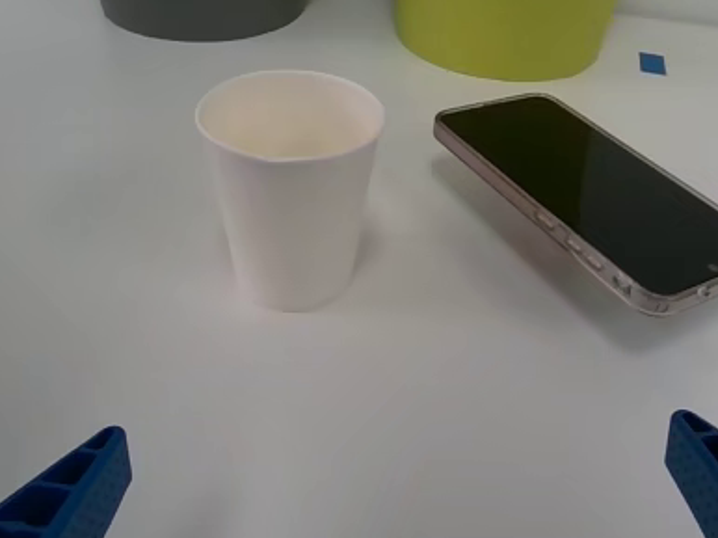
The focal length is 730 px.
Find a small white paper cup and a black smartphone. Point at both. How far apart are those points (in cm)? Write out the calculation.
Small white paper cup: pixel (294, 185), depth ≈ 26.0 cm
Black smartphone: pixel (603, 200), depth ≈ 33.0 cm
Offset across the image ≈ 12.9 cm
Depth offset = 33.0 - 26.0 = 7.0 cm
Distance = √(offset across the image² + depth offset²) = √(12.9² + 7.0²) = 14.7 cm
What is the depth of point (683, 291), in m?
0.281
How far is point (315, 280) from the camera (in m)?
0.302
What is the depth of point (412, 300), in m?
0.321
